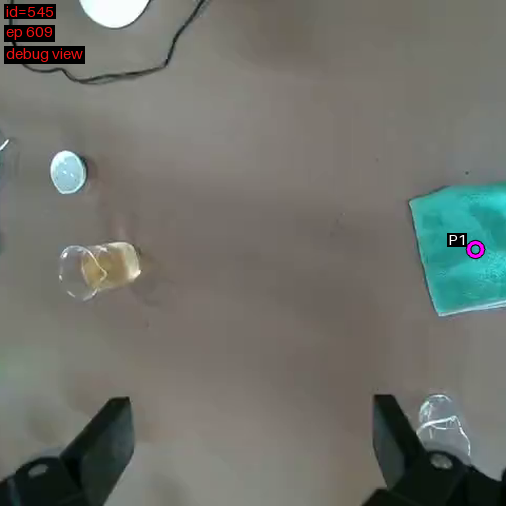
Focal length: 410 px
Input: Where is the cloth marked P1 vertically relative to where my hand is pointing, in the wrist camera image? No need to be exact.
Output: Up by 25 mm
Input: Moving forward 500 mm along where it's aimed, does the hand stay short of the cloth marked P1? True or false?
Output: False
